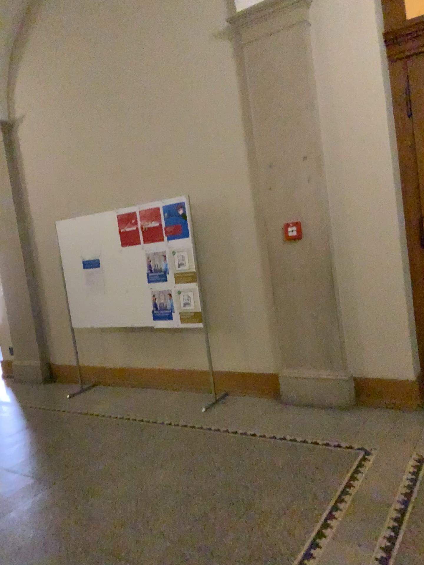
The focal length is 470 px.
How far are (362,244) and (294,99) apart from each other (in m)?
1.27

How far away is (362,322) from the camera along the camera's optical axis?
3768 millimetres

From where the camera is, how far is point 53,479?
3244 mm

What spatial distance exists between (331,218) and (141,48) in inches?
101

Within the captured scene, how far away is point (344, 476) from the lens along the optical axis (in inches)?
109

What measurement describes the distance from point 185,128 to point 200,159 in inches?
13.5

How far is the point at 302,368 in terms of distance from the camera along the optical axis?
3963mm

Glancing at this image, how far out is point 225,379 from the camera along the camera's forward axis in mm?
4551

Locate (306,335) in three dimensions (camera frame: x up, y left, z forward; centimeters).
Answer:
(-49, -80, 391)

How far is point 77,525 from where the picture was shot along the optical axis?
262 cm

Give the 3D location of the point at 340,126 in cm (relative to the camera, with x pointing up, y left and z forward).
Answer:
(117, -101, 365)

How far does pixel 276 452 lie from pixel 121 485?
1046mm

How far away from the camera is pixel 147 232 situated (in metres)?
4.50

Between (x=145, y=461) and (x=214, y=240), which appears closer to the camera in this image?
(x=145, y=461)

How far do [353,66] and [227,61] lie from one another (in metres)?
1.13

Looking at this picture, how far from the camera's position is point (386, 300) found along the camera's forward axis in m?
3.64

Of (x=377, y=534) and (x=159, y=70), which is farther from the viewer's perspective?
(x=159, y=70)

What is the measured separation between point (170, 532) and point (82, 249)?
319 cm

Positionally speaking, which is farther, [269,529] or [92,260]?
[92,260]

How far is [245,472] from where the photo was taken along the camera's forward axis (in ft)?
9.76

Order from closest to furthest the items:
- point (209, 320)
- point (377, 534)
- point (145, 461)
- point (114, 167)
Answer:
point (377, 534)
point (145, 461)
point (209, 320)
point (114, 167)

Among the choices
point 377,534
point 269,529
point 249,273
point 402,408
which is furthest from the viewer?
point 249,273

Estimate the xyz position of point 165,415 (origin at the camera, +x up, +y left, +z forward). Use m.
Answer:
(-1.24, 0.41, 4.19)
